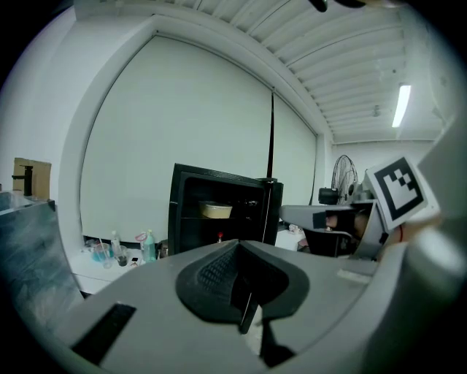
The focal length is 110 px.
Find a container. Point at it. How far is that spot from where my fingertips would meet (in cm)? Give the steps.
Where the fingertips would meet: at (242, 236), depth ≈ 11.0 cm
Container: at (215, 211), depth ≈ 40.5 cm
Ahead = object depth - fingertip depth = 40.5 - 11.0 = 29.5 cm
Right of the fingertips ≈ -8.0 cm
Down from the fingertips ≈ 4.1 cm
Total distance = √(ahead² + right² + down²) = √(29.5² + (-8.0)² + 4.1²) = 30.8 cm
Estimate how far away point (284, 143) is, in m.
1.49
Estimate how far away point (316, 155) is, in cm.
229.1
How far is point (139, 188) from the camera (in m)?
0.62
